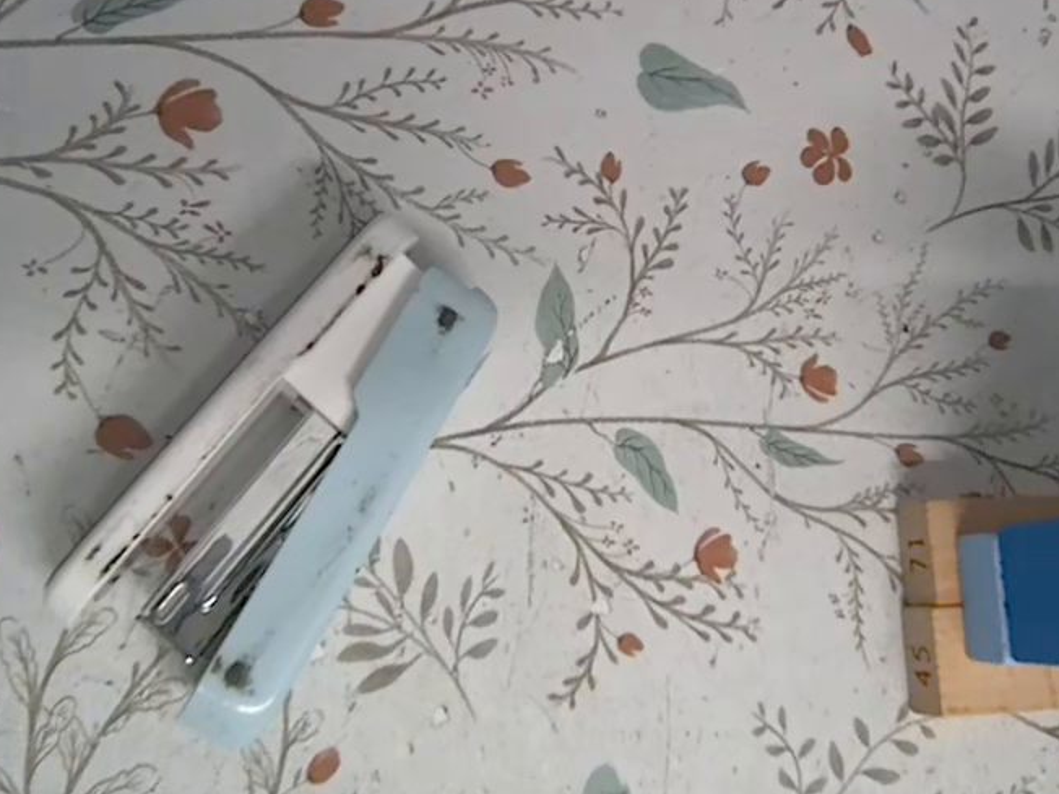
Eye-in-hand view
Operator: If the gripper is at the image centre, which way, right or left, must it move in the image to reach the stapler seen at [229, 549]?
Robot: left
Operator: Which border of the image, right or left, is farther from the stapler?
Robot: right
